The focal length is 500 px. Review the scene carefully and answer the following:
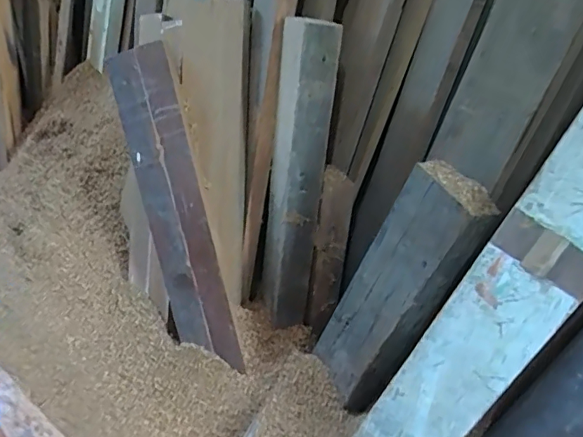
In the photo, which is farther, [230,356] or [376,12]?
[230,356]

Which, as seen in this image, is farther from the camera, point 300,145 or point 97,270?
point 97,270

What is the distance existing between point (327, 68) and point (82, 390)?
79.6 centimetres

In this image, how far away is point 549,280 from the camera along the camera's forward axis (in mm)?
622

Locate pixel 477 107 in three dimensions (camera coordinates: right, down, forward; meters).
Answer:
(0.286, -0.171, 0.767)

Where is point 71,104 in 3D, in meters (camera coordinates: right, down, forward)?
(-0.595, -0.310, 1.354)

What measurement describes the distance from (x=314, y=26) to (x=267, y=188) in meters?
0.351

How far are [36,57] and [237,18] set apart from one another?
826 mm

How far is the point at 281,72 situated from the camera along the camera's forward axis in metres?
0.873

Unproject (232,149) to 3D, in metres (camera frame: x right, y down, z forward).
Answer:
(-0.118, -0.138, 0.996)

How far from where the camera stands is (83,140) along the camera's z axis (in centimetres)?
128.5

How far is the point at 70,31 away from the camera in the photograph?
4.468 feet

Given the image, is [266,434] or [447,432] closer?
[447,432]

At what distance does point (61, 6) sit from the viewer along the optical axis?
53.12 inches

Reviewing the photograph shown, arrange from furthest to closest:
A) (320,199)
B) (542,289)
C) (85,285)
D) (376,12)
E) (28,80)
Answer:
1. (28,80)
2. (85,285)
3. (320,199)
4. (376,12)
5. (542,289)

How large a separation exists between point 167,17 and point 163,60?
11.1 cm

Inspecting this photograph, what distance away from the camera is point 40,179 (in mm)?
1330

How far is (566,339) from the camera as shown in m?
0.667

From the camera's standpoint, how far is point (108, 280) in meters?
1.163

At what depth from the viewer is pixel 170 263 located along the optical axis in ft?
3.342

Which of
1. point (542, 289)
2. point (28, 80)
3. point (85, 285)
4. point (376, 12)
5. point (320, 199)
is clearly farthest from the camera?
point (28, 80)

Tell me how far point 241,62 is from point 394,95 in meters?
0.291

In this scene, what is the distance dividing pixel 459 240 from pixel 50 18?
125.8 cm
